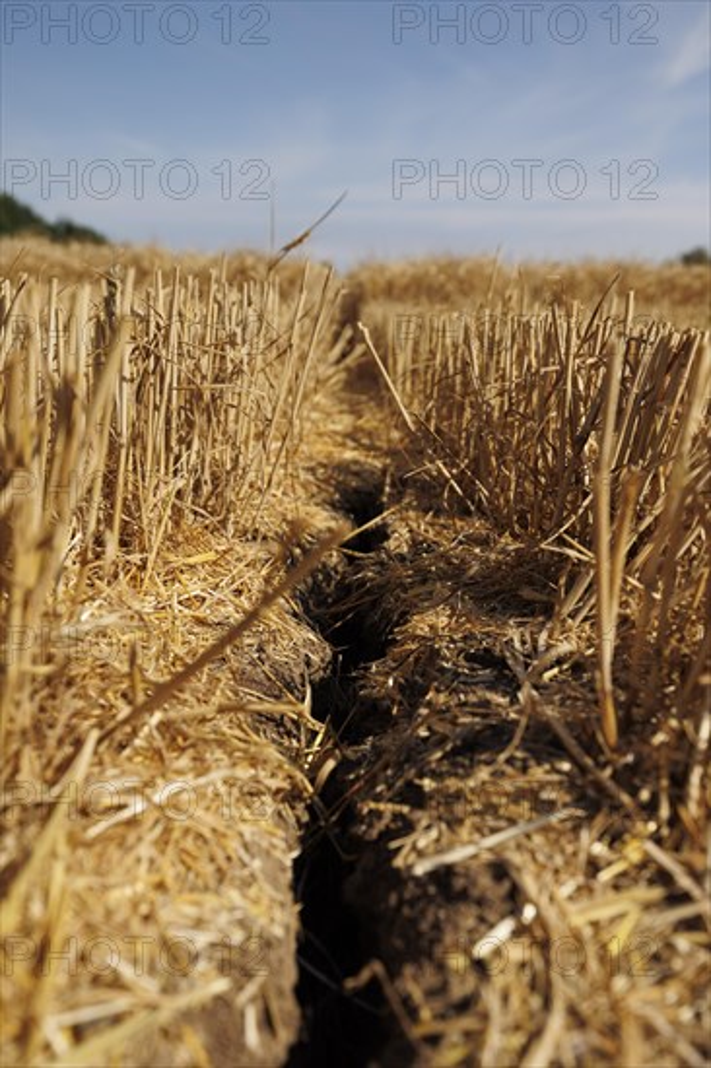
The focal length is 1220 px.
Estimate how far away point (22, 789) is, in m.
0.542
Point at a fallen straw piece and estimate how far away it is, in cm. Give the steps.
Location: (490, 841)
Edge pixels: (412, 870), (579, 808)
Size in the image = √((579 - 412)² + (870 - 808)²) = 178 px
Actual size ≈ 8.2 cm
Distance = focal length · actual size / size in the image = 1220 · 8.2 / 178 = 56.2 cm
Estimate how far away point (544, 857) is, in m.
0.561
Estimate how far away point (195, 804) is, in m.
0.598
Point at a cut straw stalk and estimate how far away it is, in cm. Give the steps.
Location: (234, 632)
Edge pixels: (101, 736), (348, 529)
Size in the image = √((348 - 101)² + (736 - 529)²) = 322 px
Actual size ≈ 13.6 cm
Distance = focal length · actual size / size in the image = 1220 · 13.6 / 322 = 51.5 cm
